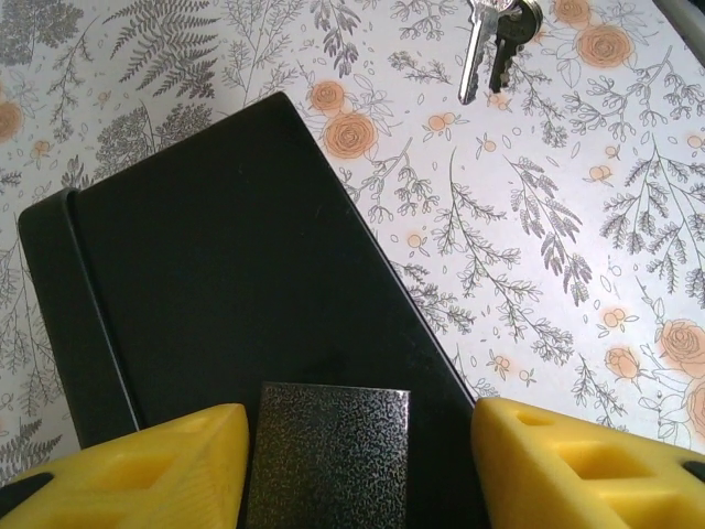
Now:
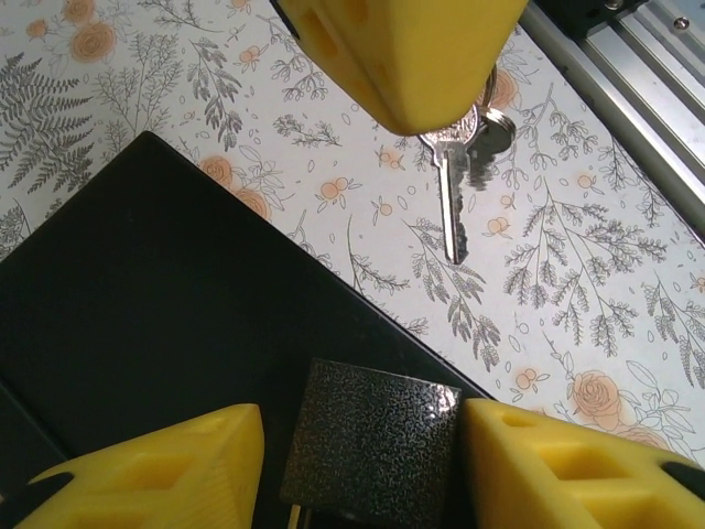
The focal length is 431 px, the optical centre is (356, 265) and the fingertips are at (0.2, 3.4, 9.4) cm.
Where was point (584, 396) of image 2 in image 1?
[673, 342]
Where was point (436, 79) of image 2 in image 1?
out of view
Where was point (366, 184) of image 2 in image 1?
[472, 121]
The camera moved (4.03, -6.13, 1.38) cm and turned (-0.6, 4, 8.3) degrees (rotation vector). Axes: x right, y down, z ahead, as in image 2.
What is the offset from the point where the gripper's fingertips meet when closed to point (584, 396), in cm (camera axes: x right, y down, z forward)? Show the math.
Same point in image 1: (673, 342)
Lens distortion: small
Without the rotation = (673, 342) rotated by (0.6, -4, -8.3) degrees = (635, 292)
Parallax in y = 292 - 396 = -104 px
Pixels from centre = 292 - 265 = 27 px
Depth = (focal length * move down - pixels from centre * move ahead) / parallax = (431 * (-6.13) - 27 * 1.38) / (-104) = (-2642.03 - 37.26) / (-104) = -2679.29 / (-104) = 25.8 cm
Right of the camera ≈ 13.8 cm
Down from the camera ≈ 7.9 cm
From the fingertips = (right, down, depth) - fingertips = (13.8, 7.9, 25.8) - (0.2, 3.4, 9.4) = (13.6, 4.5, 16.4) cm
Would the fingertips close on that exact spot? no
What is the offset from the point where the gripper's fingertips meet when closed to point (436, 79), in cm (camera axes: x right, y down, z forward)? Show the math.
Same point in image 1: out of view, so can't triangulate
Depth by eye ≈ 7.8 cm
Right of the camera = (x - centre x) * depth / focal length = (436 - 356) * 7.8 / 431 = 1.4 cm
Down from the camera = (y - centre y) * depth / focal length = (79 - 265) * 7.8 / 431 = -3.4 cm
From the fingertips = (right, down, depth) - fingertips = (1.4, -3.4, 7.8) - (0.2, 3.4, 9.4) = (1.2, -6.8, -1.6) cm
Would the fingertips close on that exact spot? no
